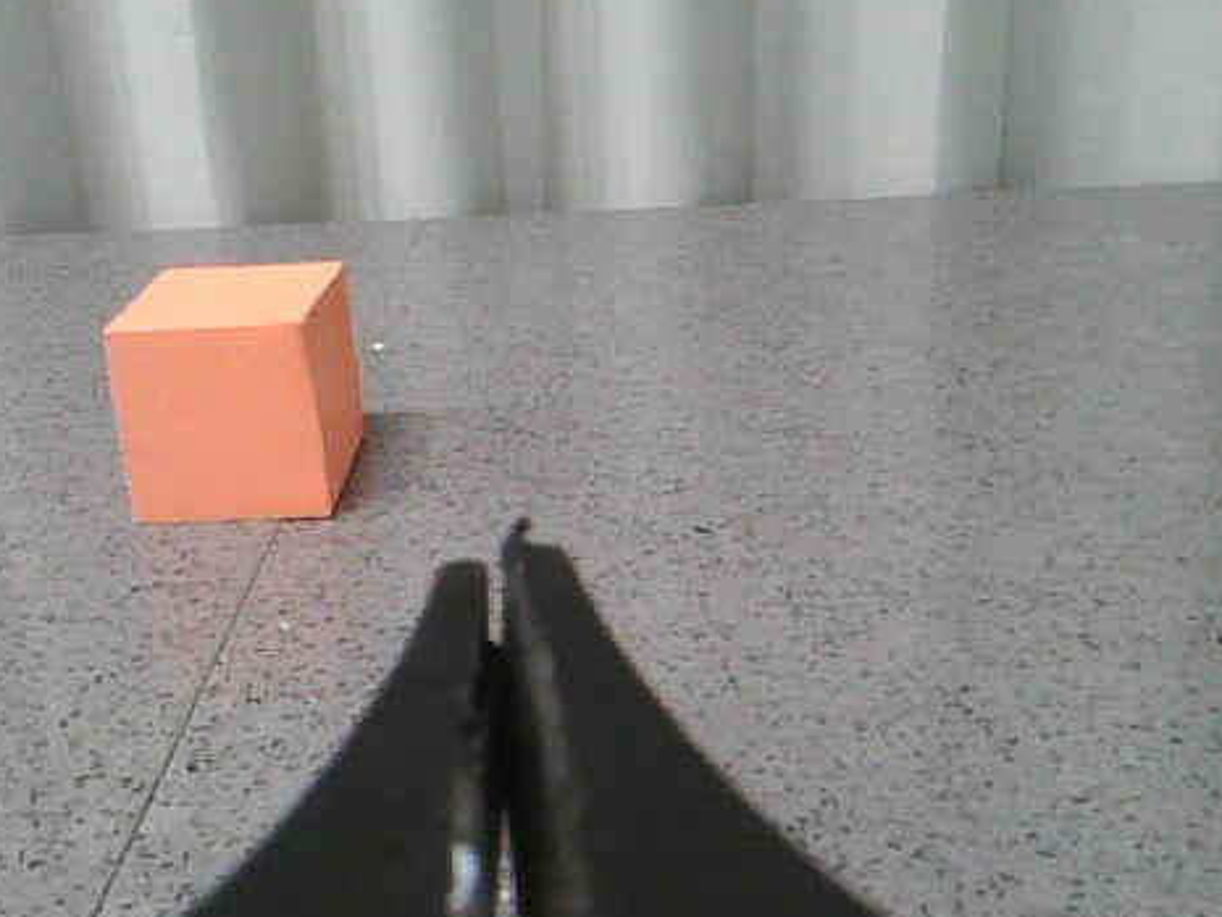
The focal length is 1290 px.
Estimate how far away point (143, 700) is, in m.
0.30
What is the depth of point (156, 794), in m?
0.27
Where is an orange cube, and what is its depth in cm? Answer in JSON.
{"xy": [229, 395], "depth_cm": 37.7}
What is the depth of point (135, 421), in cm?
38.1
